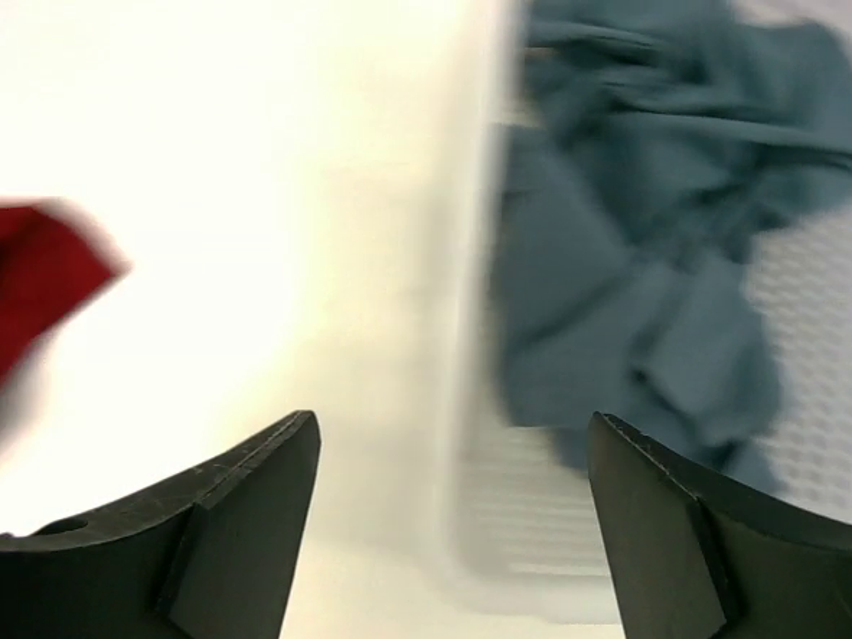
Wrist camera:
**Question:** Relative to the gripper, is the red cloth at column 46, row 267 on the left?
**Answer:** Yes.

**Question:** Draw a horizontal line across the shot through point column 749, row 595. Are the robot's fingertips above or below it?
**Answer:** Above.

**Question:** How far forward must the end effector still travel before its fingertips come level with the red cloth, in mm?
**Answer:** 122 millimetres.

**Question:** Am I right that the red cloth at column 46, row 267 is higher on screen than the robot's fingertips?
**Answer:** Yes.

